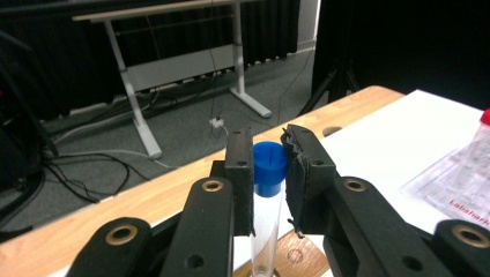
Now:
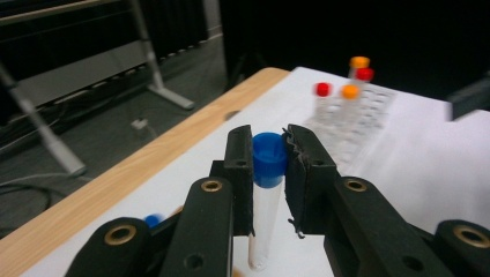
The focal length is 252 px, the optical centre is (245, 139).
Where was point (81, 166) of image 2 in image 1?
[158, 151]
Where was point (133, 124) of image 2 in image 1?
[211, 121]
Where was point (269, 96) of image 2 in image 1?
[379, 117]
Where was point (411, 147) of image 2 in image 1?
out of view
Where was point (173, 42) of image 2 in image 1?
[262, 50]
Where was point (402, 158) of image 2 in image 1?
out of view
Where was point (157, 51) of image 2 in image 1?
[245, 57]
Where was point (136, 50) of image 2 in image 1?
[229, 53]
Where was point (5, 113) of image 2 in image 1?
[111, 93]
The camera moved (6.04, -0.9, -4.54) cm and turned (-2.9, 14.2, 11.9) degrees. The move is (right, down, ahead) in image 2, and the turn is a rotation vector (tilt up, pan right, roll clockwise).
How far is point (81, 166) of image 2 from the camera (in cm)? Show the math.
Match in image 1: (158, 151)
Lens distortion: small
With the camera's turn undone = (158, 151) rotated by (2.9, -14.2, -11.9) degrees = (85, 166)
Shift in x = 85 − 81 = 4 px, too small to triangulate
Depth ≈ 126.8 cm
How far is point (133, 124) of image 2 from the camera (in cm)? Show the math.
Match in image 1: (211, 121)
Lens distortion: small
With the camera's turn undone = (211, 121) rotated by (2.9, -14.2, -11.9) degrees = (139, 121)
Shift in x = 139 − 133 = 6 px, too small to triangulate
Depth ≈ 155.6 cm
